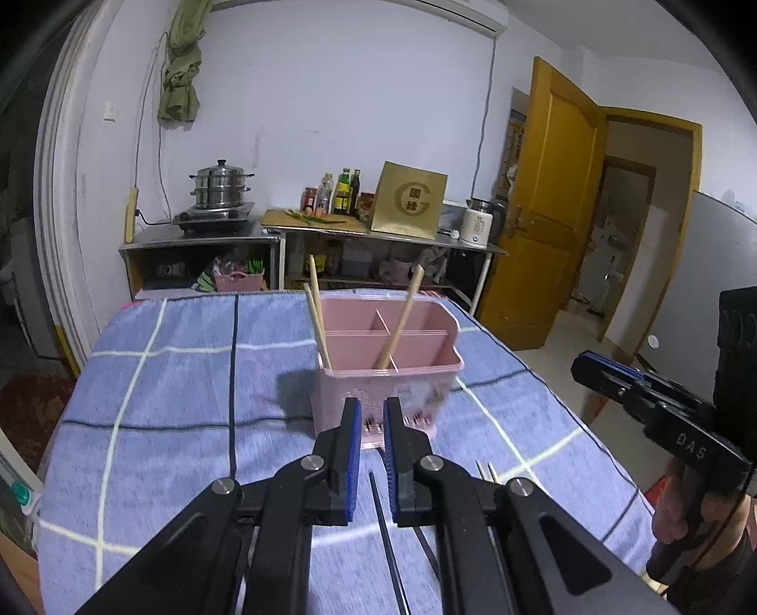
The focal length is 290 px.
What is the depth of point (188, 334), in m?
0.418
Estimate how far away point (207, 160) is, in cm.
116.5
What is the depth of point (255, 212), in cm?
139.7
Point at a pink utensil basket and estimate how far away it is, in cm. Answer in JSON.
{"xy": [424, 353], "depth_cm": 32.3}
